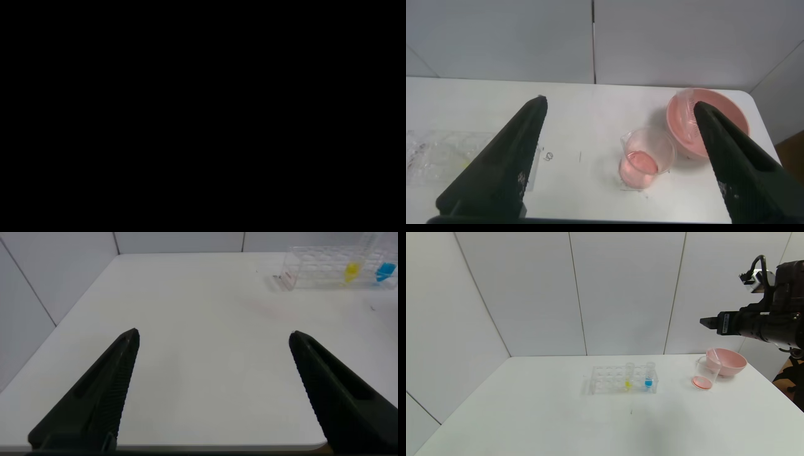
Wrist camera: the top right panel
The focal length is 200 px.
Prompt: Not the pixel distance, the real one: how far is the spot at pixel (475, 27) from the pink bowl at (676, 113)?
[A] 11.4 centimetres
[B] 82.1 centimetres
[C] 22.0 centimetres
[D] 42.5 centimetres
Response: D

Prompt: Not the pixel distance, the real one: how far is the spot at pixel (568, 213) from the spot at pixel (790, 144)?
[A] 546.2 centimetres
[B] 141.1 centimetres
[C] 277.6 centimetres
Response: B

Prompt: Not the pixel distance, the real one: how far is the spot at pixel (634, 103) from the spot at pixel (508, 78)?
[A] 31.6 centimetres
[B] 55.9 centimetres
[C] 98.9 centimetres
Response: A

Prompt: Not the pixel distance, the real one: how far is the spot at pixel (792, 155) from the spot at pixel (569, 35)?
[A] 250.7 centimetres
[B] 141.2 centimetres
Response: B

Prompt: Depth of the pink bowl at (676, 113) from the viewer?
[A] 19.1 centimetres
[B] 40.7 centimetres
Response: B

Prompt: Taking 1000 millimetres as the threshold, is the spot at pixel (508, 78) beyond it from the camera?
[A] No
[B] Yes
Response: A

